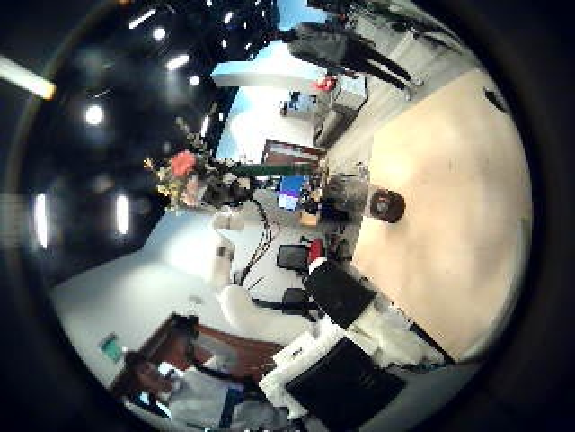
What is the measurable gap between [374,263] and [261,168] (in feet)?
1.950

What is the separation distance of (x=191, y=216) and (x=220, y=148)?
7.830 ft

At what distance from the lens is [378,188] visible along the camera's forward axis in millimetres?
400

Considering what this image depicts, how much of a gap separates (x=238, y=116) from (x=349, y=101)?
3355 mm

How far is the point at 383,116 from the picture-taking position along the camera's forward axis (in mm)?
1364

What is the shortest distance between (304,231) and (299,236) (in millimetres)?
190

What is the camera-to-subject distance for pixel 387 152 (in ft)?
1.686

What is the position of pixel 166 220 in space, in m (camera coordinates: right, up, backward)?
(-2.436, -0.161, -2.265)

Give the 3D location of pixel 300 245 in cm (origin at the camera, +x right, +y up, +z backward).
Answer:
(32.3, -58.8, -236.9)

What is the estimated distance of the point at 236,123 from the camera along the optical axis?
3.672m

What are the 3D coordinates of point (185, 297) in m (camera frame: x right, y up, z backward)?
(-1.285, -1.128, -1.352)

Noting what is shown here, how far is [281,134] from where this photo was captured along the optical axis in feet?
12.807

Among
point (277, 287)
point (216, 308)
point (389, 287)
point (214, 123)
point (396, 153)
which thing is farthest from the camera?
point (214, 123)

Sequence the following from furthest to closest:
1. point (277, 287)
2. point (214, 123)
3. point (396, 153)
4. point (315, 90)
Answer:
1. point (214, 123)
2. point (315, 90)
3. point (277, 287)
4. point (396, 153)

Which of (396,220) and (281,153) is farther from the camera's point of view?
(281,153)

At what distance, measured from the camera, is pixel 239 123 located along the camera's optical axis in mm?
3682

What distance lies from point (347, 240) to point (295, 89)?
12.097 feet

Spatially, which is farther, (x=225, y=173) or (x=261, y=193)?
(x=261, y=193)

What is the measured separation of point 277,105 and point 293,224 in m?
3.883

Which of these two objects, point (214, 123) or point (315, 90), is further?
point (214, 123)

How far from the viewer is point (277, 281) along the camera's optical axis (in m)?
1.989

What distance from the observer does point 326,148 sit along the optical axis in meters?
3.989

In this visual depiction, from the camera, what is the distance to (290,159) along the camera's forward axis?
4.161 meters
